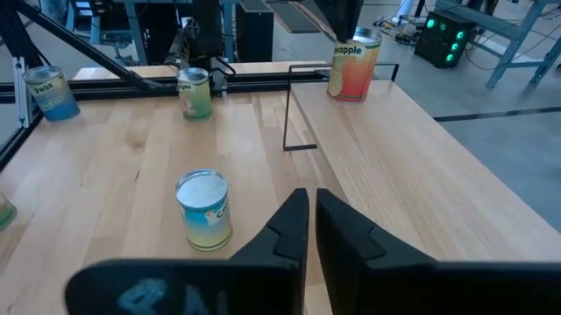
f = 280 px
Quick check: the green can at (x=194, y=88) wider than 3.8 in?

No.

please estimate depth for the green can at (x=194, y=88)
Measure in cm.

Roughly 60.0 cm.

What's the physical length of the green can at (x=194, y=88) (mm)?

Roughly 116 mm.

